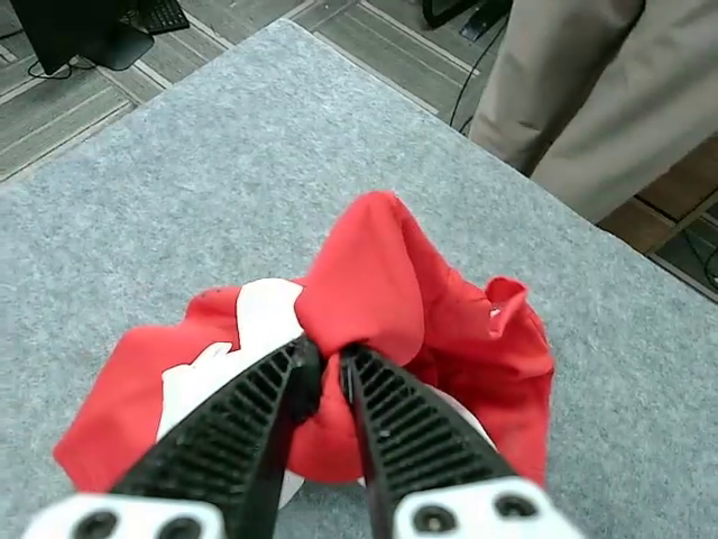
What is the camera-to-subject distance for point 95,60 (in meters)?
1.353

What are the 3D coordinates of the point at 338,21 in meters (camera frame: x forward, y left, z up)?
(1.508, 0.021, 0.711)

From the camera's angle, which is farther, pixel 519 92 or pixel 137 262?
pixel 519 92

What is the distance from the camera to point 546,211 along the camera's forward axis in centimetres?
44.4

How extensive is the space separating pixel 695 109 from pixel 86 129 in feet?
4.042

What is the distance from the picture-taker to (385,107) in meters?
0.496

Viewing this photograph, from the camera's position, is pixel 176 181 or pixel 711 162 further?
pixel 711 162

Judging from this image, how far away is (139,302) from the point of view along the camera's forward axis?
0.388m

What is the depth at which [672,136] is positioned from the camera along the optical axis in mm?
606

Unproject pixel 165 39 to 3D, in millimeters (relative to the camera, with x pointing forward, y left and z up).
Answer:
(1410, 495, 615)

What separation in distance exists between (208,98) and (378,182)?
18.8 cm

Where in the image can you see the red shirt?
(449,316)

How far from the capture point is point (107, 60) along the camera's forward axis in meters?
1.355

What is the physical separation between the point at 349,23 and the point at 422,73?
0.285 meters

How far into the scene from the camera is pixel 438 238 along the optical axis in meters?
0.428

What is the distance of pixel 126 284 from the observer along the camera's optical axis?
39.6 centimetres

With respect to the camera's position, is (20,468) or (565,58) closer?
(20,468)

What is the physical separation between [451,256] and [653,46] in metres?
0.368
